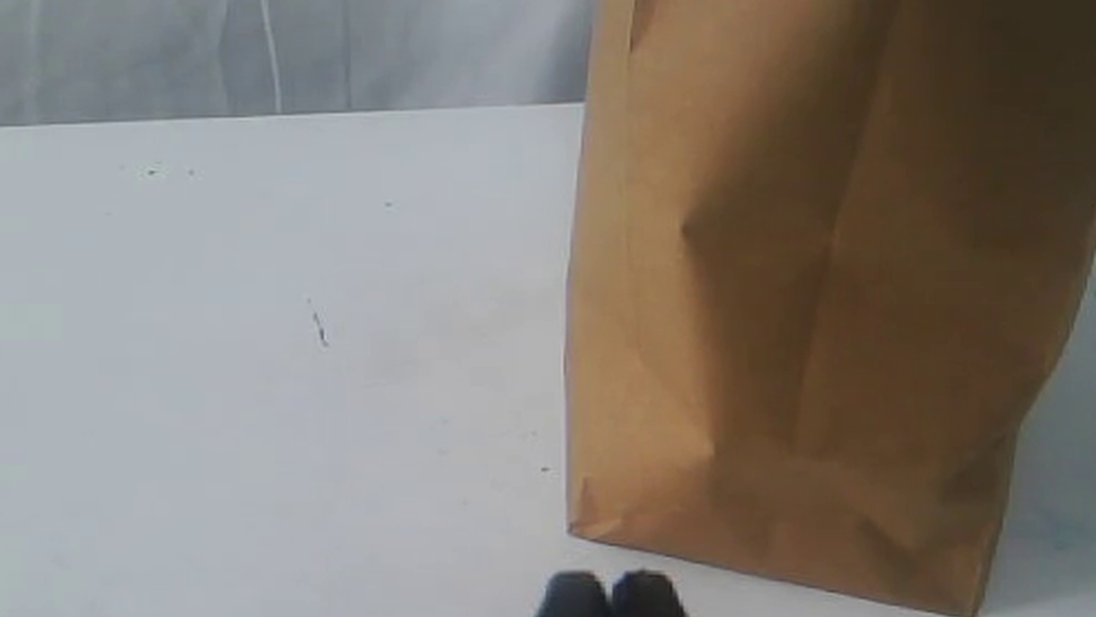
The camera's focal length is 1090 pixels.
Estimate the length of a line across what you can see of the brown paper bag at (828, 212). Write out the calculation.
Real size ~ 14.4 cm
Edges: (579, 183), (1095, 244)
Apparent size = sqrt((1095 - 579)**2 + (244 - 183)**2) = 520 px
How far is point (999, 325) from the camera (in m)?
0.30
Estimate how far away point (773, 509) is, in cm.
34.4
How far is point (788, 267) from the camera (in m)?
0.29
